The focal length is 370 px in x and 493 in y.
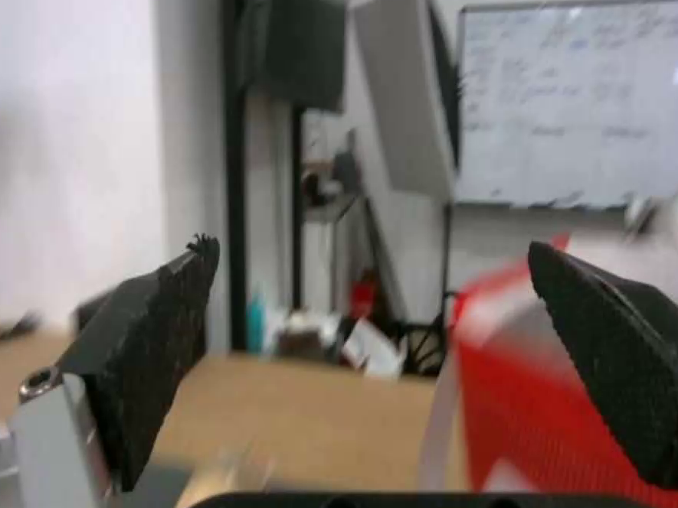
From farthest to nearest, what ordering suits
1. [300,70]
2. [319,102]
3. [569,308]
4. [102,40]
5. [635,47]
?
[635,47] > [319,102] > [300,70] > [102,40] > [569,308]

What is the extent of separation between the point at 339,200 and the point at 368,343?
2.371ft

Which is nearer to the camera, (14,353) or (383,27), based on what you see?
(14,353)

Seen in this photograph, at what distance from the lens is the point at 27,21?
2.434 ft

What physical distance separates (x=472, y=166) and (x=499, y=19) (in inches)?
28.70

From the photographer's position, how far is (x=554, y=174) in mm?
2498

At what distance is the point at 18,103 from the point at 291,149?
30.77 inches

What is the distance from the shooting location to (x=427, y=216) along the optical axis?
2968mm

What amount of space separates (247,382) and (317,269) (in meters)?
1.213

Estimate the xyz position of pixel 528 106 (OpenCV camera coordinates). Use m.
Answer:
(1.281, -0.747, 2.464)

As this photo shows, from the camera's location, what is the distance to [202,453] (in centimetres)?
54.0

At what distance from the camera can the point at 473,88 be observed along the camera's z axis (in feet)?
8.242

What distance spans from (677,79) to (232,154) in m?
2.872

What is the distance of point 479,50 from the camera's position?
245.4 centimetres

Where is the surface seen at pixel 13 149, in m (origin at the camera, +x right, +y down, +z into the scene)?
(-0.692, -0.167, 0.797)

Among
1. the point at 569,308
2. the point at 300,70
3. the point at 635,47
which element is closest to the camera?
the point at 569,308

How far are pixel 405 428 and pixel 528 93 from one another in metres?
2.411

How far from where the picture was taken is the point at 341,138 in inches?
117.87

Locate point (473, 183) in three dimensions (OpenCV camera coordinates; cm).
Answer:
(95.2, -37.5, 261.5)

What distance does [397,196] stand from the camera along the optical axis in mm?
2979

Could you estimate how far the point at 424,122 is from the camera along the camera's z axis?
1576 millimetres

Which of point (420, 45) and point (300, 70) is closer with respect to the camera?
point (300, 70)

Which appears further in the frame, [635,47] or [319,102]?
[635,47]
